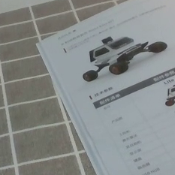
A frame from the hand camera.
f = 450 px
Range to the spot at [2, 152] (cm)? Estimated at 32.7 cm.
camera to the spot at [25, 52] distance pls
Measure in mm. Somewhere near 417 mm.
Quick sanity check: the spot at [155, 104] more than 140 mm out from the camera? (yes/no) Yes.
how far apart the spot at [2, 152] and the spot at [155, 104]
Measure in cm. Best guess: 11.7 cm.
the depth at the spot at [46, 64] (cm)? Around 39.7 cm.
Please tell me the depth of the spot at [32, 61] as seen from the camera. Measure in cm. The spot at [32, 61] sits about 40.7 cm away.
